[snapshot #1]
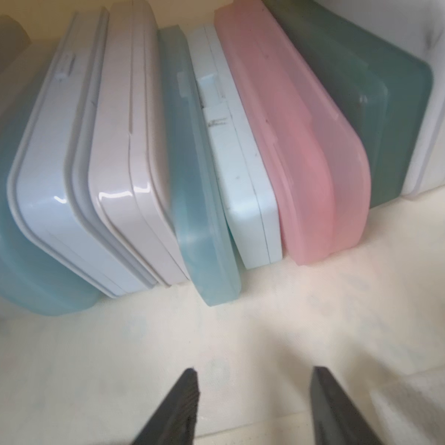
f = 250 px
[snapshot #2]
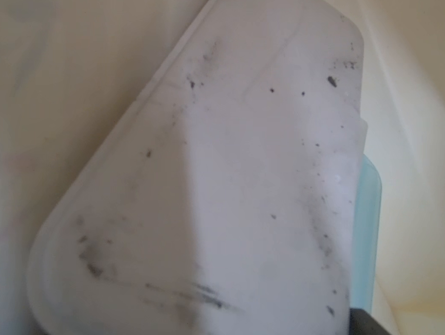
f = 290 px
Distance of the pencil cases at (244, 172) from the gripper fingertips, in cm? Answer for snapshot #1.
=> 8.6 cm.
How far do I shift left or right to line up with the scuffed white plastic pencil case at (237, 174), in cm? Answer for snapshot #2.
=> 0.6 cm to the right.
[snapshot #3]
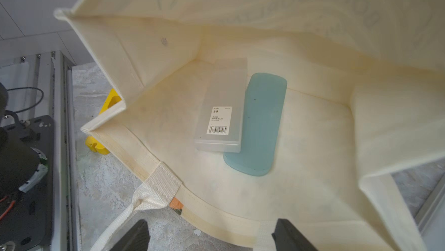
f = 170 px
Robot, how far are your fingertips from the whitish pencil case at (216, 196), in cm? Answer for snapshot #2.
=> 4.1 cm.
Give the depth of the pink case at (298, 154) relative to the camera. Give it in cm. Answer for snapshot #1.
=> 11.9 cm.
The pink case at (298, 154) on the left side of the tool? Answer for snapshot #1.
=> No.
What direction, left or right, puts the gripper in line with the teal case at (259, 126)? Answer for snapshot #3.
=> Right.
